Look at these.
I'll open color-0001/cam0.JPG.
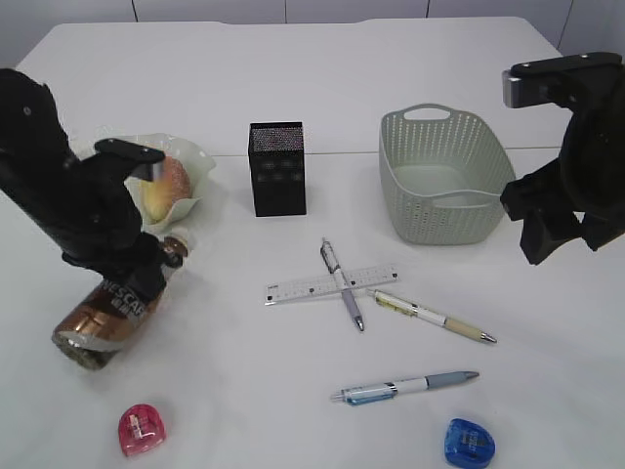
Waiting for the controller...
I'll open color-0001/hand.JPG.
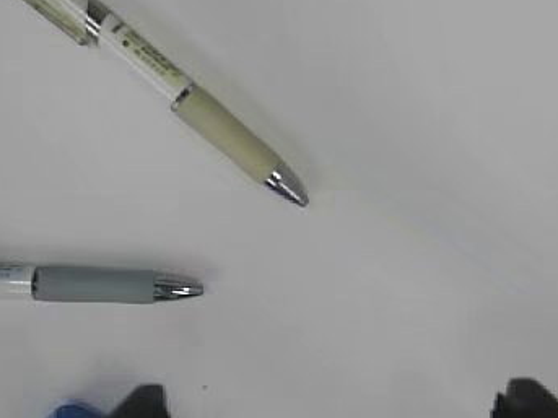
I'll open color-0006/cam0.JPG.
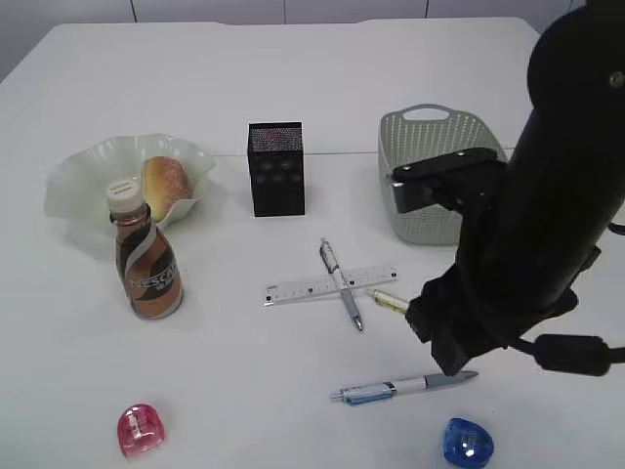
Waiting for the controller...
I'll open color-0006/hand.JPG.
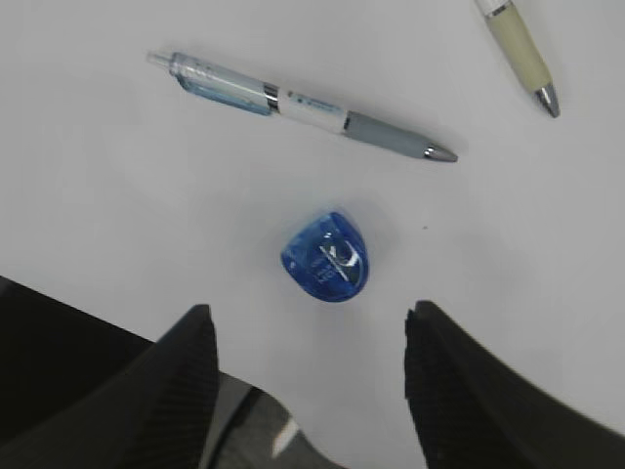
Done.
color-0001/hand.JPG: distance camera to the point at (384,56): 27.2 centimeters.
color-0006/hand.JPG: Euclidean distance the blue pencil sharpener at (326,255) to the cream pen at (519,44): 12.6 centimeters.
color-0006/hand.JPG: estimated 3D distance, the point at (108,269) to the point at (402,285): 15.6 centimeters.
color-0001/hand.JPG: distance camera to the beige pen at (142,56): 26.5 centimeters.
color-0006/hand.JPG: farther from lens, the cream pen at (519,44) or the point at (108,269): The point at (108,269).
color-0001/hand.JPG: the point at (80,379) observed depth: 28.7 centimeters.
